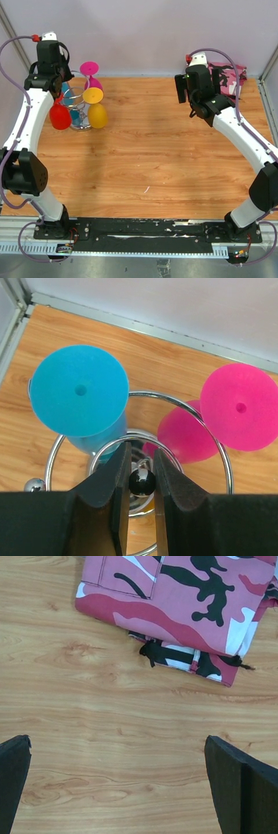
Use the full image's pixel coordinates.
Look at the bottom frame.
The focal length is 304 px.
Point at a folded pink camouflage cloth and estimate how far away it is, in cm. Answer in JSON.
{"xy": [178, 592], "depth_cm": 39.4}
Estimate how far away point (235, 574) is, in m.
0.402
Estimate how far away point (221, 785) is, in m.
0.125
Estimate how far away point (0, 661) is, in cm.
38.3
